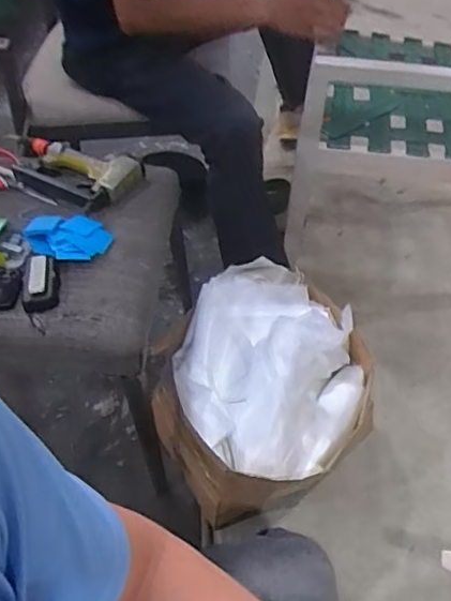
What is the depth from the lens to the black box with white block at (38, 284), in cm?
92.5
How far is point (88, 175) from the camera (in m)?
1.083
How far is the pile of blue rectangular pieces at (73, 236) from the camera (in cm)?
99.2
